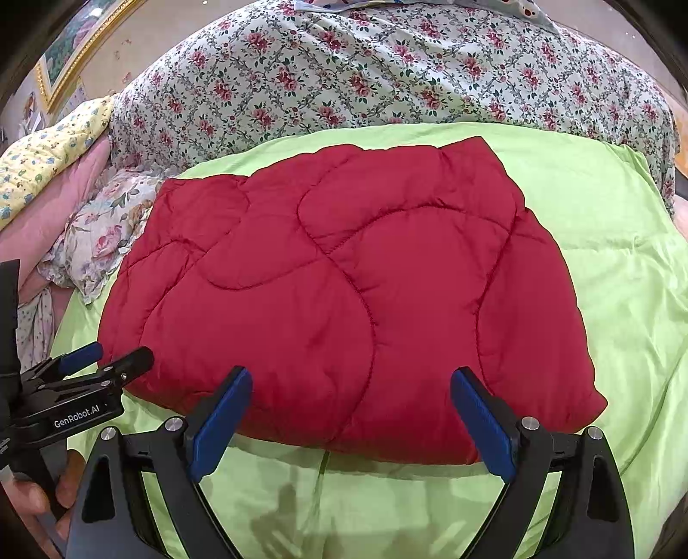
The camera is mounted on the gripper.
From the camera's viewpoint, the closer of the rose-patterned bedcover at (366, 73) and the spot at (369, 414) is the spot at (369, 414).
The spot at (314, 170) sits 251 mm from the camera.
The distance between the lens and the spot at (326, 356) is 143 mm.
